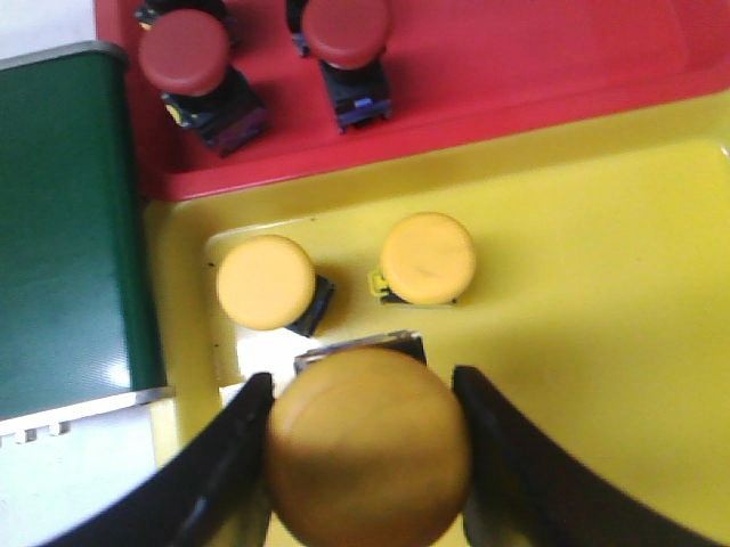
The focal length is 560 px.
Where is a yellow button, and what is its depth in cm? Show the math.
Position in the image: (267, 274)
Edges: (217, 282), (314, 282)
Size in pixels = 314 − 217 = 97 px
Physical size ≈ 3.8 cm
Distance from the camera = focal length × physical size ÷ size in pixels = 560 × 3.8 ÷ 97 = 21.9 cm
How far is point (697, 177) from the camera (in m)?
0.299
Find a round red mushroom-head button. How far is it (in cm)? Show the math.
Position in the image: (184, 50)
Edges: (139, 52), (228, 52)
Size in pixels = 228 − 139 = 89 px
Physical size ≈ 3.7 cm
Distance from the camera = focal length × physical size ÷ size in pixels = 560 × 3.7 ÷ 89 = 23.3 cm
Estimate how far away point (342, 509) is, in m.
0.087
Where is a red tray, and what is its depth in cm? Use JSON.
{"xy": [480, 68], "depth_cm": 31.2}
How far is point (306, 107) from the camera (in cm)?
31.0
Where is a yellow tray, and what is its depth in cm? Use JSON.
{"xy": [594, 310], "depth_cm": 28.7}
